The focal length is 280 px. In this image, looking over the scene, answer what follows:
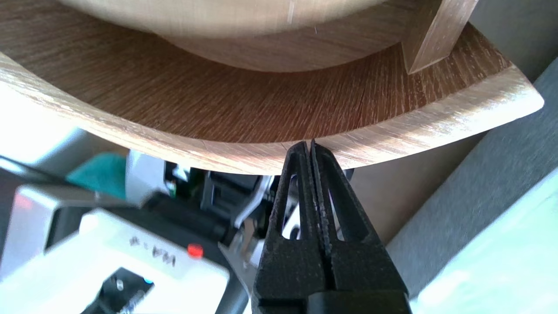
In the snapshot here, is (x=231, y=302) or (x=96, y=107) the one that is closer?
(x=96, y=107)

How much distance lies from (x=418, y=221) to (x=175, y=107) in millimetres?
669

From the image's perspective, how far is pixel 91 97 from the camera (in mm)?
168

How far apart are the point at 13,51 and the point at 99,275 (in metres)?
0.245

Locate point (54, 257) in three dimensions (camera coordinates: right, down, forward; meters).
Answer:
(-0.239, 0.105, 0.297)

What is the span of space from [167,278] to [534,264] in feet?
1.559

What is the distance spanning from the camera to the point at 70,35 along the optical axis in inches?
7.30

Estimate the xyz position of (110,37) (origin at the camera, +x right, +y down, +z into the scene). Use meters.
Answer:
(-0.120, -0.087, 0.199)

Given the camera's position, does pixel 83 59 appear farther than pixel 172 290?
No

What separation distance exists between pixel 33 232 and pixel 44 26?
301 millimetres

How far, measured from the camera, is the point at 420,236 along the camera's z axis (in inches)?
25.39

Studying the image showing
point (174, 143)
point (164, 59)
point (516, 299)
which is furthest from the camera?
point (516, 299)

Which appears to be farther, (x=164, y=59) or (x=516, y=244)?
(x=516, y=244)

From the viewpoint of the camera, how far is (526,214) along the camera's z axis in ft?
1.283

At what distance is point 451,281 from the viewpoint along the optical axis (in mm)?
490

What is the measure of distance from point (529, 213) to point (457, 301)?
0.190 metres

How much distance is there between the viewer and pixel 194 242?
0.379 meters

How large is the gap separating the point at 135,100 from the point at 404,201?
2.371ft

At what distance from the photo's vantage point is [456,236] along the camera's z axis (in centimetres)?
51.6

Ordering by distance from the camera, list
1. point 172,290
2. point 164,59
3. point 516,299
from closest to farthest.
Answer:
1. point 164,59
2. point 172,290
3. point 516,299

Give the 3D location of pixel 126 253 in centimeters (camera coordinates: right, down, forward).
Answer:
(-17.4, 10.8, 31.8)

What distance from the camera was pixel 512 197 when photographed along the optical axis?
0.425 metres

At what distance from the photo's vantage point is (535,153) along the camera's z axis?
1.401 ft
